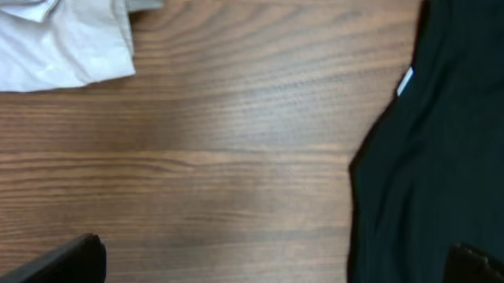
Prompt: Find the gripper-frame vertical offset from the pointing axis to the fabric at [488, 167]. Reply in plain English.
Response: For the arm to point straight at the fabric at [488, 167], its up/down shift in the gripper frame is 4.2 in down.

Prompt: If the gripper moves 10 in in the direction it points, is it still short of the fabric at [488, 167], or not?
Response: No

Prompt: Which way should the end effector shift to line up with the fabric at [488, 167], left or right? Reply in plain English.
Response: Relative to the end effector, the fabric at [488, 167] falls on the right.

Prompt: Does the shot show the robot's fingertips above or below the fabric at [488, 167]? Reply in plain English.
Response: The robot's fingertips appear below the fabric at [488, 167] in the shot.

